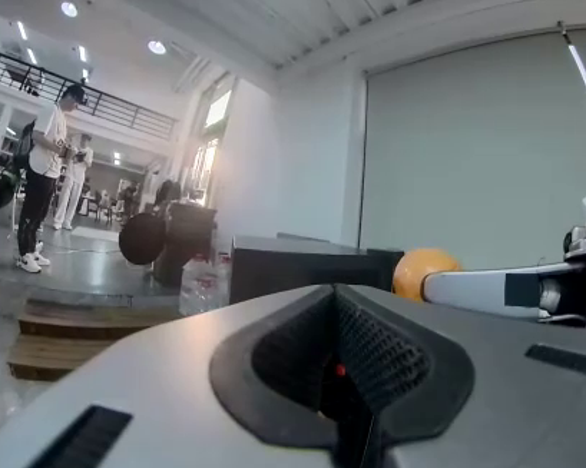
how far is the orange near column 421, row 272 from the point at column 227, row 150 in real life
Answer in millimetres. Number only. 3538
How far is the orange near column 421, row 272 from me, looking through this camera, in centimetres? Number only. 17.2
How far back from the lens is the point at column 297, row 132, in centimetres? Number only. 207.1
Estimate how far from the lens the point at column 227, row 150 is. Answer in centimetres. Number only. 324.4
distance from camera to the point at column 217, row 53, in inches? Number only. 70.2
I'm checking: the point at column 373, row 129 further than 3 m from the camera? no
